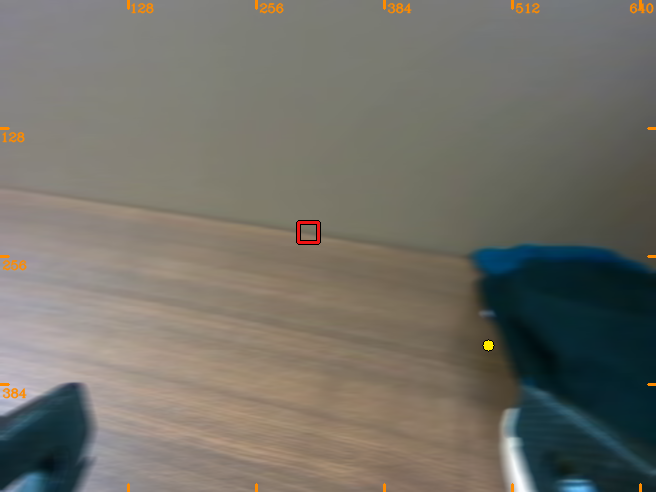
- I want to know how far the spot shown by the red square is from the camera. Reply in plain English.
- Depth: 65.0 centimetres.
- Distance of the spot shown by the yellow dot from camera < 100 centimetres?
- yes
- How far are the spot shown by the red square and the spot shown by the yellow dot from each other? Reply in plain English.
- It comes to 30.1 centimetres.
